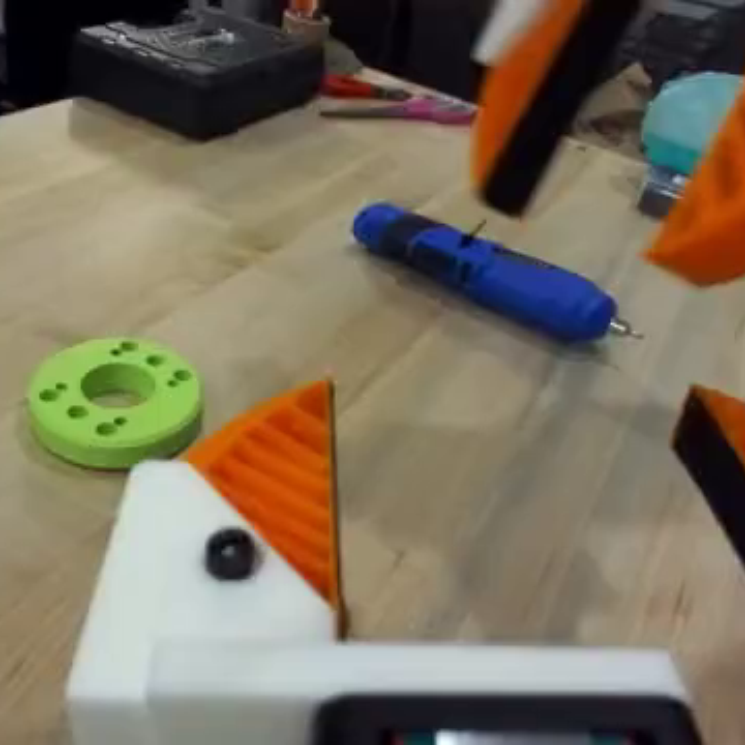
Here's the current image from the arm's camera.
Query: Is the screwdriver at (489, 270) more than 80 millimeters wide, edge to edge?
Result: No.
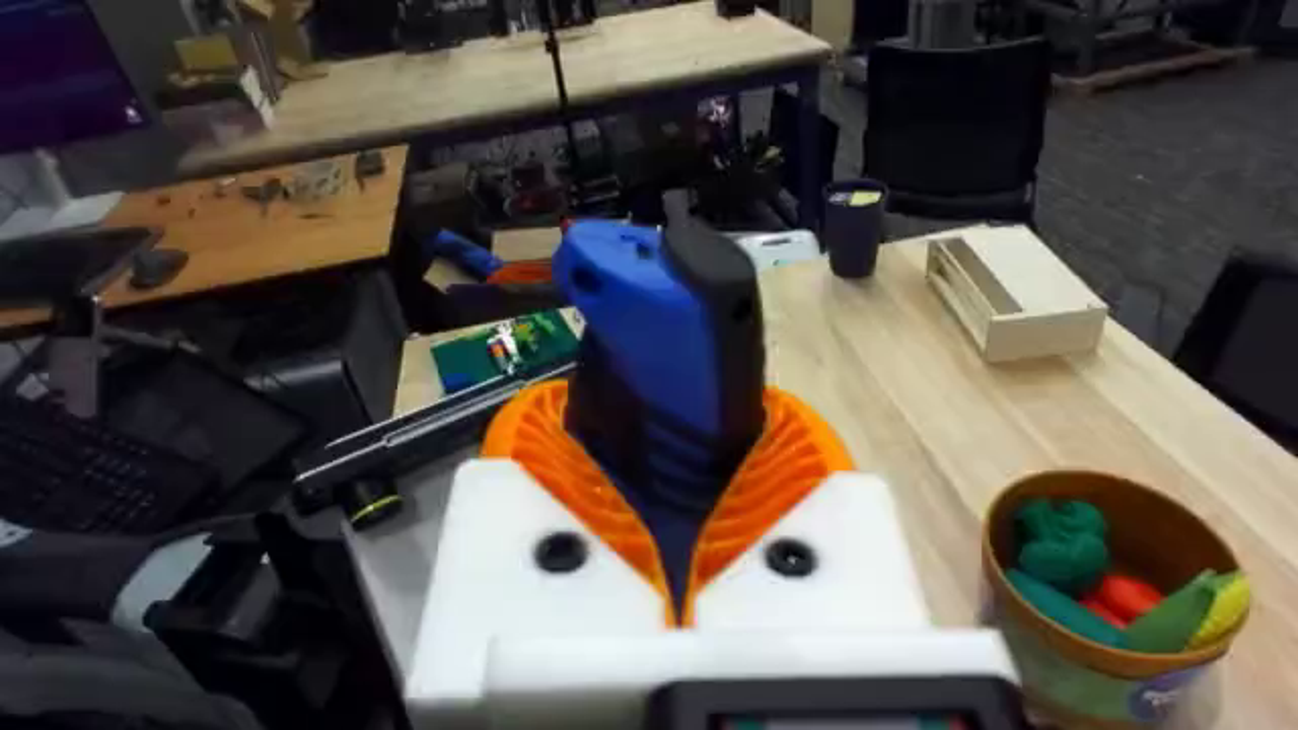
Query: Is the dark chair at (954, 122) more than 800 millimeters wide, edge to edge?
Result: No.
